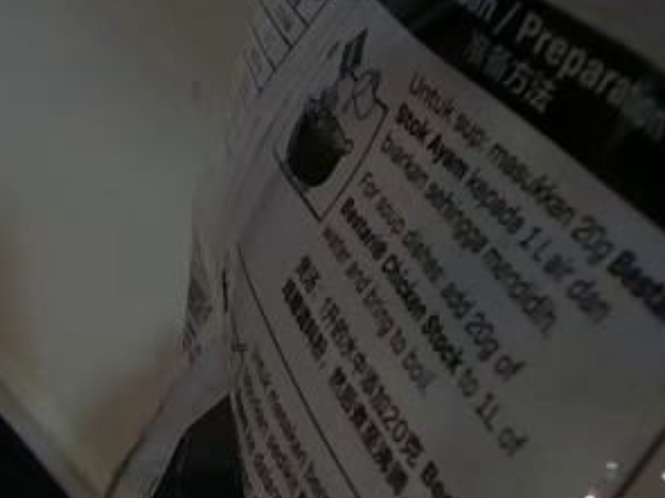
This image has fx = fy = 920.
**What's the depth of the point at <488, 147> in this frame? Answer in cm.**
6.5 cm, roughly.

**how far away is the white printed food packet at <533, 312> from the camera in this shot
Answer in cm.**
It's roughly 6.0 cm from the lens.

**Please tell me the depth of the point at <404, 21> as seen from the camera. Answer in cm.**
I'd say 7.8 cm.

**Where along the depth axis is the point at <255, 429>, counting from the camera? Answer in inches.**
That's 2.9 in.

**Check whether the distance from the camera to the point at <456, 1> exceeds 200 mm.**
no

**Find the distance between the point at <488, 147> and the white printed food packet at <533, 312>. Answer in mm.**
Just about 13 mm.

